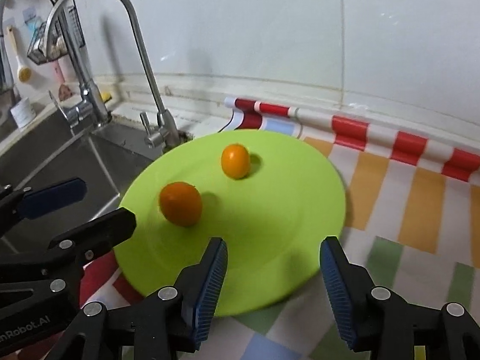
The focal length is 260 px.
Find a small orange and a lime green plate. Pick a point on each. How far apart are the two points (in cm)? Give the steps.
Small orange: at (180, 203), depth ~ 21.2 cm
Lime green plate: at (273, 217), depth ~ 23.2 cm
Difference across the image ~ 7.9 cm
Depth difference = 23.2 - 21.2 = 2.0 cm
Straight-line distance = sqrt(difference across the image**2 + depth difference**2) = sqrt(7.9**2 + 2.0**2) = 8.1 cm
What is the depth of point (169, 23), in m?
0.35
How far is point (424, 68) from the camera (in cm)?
21.9
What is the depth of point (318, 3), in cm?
23.2
